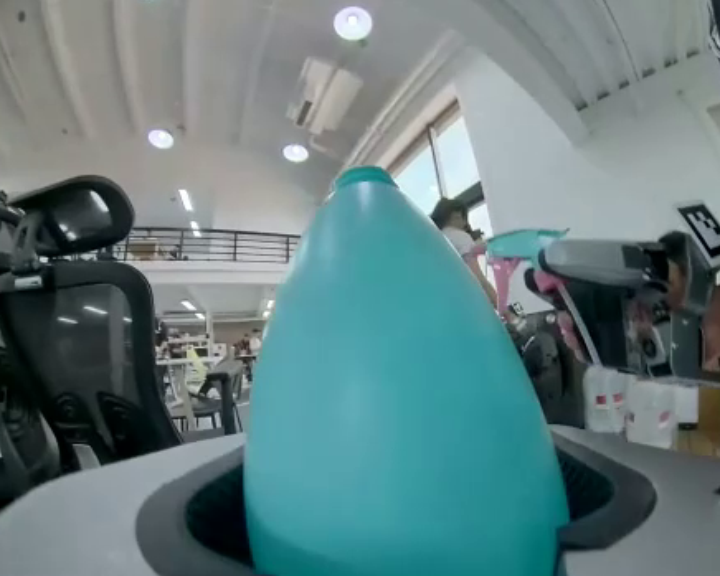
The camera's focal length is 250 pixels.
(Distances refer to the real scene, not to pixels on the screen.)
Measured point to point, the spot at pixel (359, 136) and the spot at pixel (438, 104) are 2.02 metres apart.
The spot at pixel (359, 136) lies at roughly 5.09 metres from the camera.
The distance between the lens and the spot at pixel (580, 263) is 0.14 metres.
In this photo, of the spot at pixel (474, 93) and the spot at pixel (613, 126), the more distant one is the spot at pixel (474, 93).
